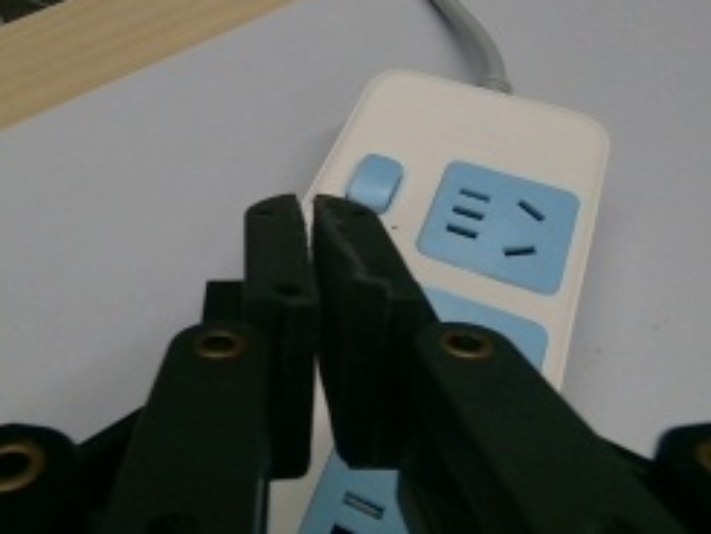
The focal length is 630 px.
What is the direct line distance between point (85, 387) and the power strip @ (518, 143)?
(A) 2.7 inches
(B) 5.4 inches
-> (B) 5.4 inches
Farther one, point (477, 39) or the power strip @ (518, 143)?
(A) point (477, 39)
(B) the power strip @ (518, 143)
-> (A) point (477, 39)
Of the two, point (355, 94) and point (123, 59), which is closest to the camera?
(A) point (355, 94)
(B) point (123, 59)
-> (A) point (355, 94)
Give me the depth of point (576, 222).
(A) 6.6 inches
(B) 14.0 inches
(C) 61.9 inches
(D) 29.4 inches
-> (A) 6.6 inches
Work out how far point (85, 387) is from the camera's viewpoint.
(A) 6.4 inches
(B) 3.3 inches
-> (A) 6.4 inches
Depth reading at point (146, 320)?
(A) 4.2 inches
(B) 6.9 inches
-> (B) 6.9 inches
